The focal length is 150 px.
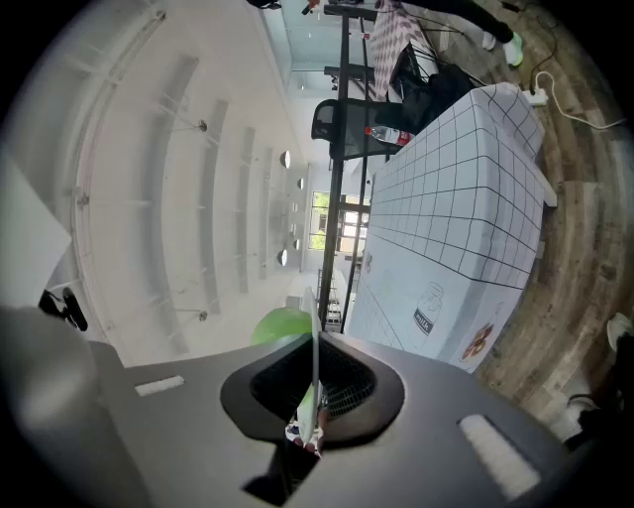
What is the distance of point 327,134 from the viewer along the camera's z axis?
76.7cm

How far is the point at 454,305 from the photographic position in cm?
24.9

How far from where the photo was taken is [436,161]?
31.2 centimetres

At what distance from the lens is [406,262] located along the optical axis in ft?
1.56

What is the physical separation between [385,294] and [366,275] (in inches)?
11.94

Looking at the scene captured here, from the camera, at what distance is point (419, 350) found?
1.067ft

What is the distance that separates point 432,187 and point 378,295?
1.679ft

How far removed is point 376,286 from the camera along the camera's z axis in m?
0.72

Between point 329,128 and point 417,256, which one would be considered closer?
point 417,256

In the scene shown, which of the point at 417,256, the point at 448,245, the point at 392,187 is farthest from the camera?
the point at 392,187

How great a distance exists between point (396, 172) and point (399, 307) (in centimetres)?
56.6

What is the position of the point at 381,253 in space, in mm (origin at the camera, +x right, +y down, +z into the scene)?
(314, -21, 702)

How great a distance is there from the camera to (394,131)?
1.554 feet

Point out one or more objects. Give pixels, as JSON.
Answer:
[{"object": "plate", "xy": [314, 316]}, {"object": "vegetable", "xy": [281, 323]}]

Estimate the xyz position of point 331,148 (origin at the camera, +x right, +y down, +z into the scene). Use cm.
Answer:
(8.4, -68.8, 81.7)

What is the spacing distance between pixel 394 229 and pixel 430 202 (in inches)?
9.11

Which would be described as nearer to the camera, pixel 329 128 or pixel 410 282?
pixel 410 282

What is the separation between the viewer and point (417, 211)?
0.42 m
